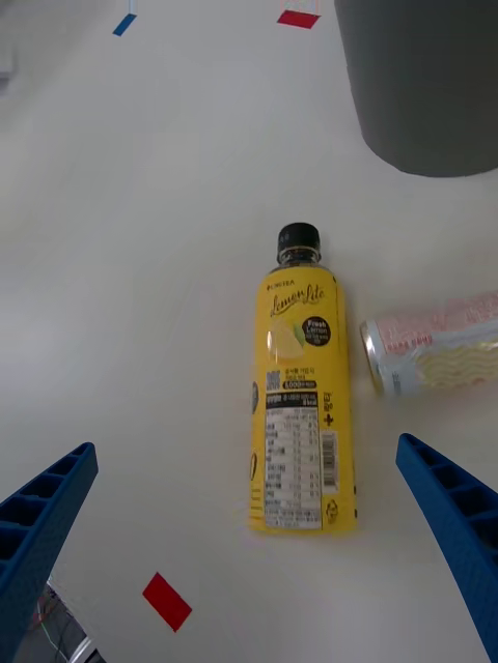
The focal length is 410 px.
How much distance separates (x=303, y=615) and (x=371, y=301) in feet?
0.704

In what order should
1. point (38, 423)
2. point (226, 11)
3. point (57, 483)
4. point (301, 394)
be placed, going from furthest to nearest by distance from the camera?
point (226, 11)
point (38, 423)
point (301, 394)
point (57, 483)

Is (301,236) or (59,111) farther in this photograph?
(59,111)

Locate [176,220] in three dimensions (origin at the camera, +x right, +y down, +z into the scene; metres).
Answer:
(-0.068, -0.108, 0.389)

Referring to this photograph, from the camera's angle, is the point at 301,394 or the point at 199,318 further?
the point at 199,318

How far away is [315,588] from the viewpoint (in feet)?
0.832

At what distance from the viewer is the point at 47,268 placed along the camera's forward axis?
1.387 ft

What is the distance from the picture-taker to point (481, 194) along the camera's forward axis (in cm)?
30.6

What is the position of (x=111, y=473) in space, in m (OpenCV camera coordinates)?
(-0.109, 0.113, 0.323)

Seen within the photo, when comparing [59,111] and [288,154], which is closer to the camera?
[288,154]

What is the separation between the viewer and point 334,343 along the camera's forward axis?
0.250 metres

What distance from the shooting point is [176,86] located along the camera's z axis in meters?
0.455

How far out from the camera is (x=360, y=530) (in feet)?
0.842

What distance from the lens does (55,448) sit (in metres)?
0.348

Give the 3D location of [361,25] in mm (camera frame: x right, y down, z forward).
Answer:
(65, -175, 229)

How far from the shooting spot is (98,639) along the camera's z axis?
0.285 m

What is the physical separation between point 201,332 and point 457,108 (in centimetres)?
23.6

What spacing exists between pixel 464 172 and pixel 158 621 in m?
0.396

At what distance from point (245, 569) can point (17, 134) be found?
0.571 metres

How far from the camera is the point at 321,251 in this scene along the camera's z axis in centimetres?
33.0

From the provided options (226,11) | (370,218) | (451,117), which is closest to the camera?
(451,117)

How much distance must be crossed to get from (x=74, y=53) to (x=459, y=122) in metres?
0.523

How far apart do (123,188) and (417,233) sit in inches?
11.63
